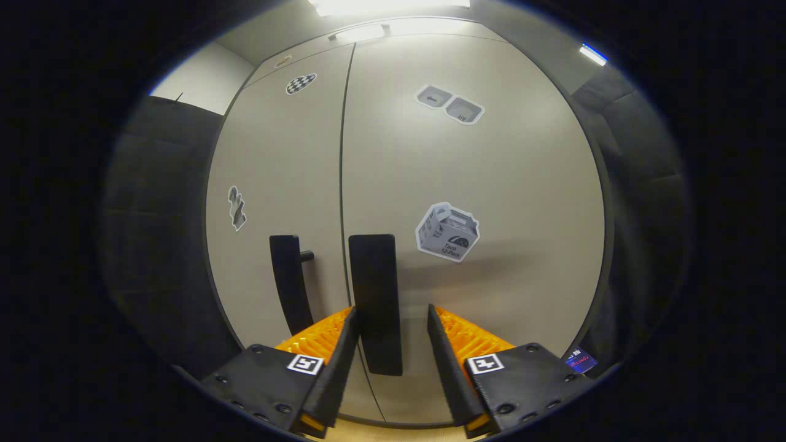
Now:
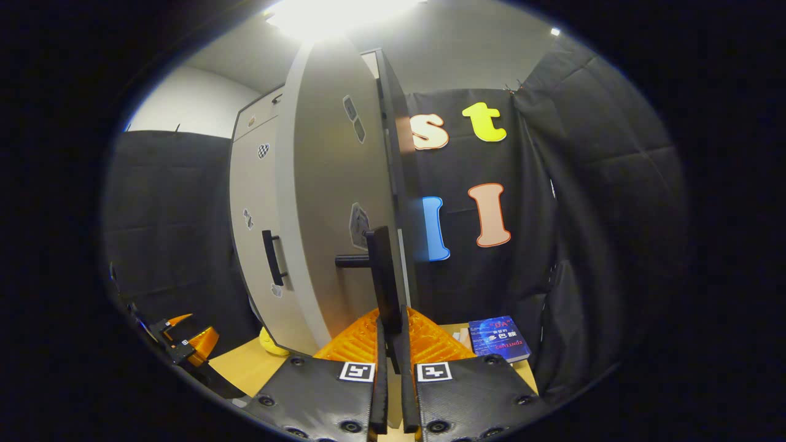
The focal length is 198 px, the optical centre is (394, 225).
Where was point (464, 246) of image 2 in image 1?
hidden
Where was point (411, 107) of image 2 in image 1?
hidden
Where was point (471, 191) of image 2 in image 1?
hidden
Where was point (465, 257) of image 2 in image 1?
hidden
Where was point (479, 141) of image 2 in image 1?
hidden
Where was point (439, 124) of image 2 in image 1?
hidden
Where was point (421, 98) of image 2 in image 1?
hidden
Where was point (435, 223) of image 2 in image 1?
hidden
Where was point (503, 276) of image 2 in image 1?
hidden
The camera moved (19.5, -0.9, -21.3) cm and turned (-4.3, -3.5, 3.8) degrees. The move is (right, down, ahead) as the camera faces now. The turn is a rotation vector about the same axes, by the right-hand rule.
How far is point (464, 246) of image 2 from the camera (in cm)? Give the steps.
Same point in image 1: hidden, so can't triangulate
Estimated depth: about 83.7 cm
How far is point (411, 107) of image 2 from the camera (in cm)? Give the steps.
Same point in image 1: hidden, so can't triangulate
Estimated depth: about 86.3 cm
